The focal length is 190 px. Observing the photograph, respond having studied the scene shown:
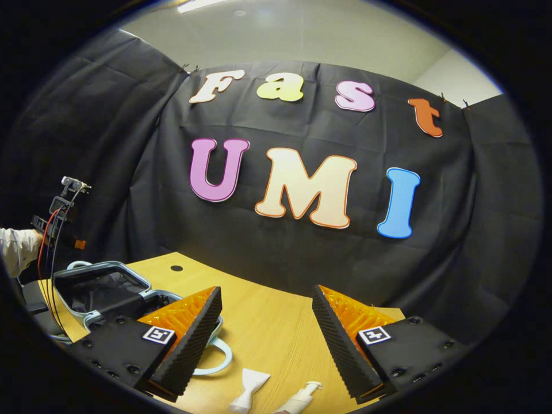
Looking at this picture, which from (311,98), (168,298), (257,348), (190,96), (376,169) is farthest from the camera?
(190,96)

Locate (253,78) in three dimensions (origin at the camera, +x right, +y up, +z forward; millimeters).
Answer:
(-126, 875, 845)

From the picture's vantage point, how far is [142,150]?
816mm

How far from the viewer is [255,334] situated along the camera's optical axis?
40.7 cm

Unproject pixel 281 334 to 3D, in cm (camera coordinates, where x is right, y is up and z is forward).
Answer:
(2.0, -42.6, 42.1)

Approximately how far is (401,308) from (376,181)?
0.680 meters

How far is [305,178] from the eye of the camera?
73.6 centimetres

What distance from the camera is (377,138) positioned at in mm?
688

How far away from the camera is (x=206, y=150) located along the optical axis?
0.814 meters

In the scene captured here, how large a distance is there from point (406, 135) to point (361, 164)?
0.318 metres

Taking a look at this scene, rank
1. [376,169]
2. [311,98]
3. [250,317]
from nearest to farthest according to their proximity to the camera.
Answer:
[250,317] → [376,169] → [311,98]

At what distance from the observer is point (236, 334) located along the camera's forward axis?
1.283 feet

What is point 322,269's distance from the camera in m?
0.708

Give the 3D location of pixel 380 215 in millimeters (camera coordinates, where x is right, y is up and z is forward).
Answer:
(425, -38, 662)

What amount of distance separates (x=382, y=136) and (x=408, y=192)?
0.307m

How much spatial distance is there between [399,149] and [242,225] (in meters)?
0.806

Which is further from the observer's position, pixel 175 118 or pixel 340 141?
pixel 175 118

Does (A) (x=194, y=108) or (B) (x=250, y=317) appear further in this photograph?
(A) (x=194, y=108)

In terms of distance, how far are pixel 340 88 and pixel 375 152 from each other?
469 millimetres

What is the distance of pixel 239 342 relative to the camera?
35.8cm

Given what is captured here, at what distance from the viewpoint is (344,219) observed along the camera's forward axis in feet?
2.288

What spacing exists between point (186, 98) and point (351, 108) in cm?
97.1

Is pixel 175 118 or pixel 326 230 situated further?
pixel 175 118
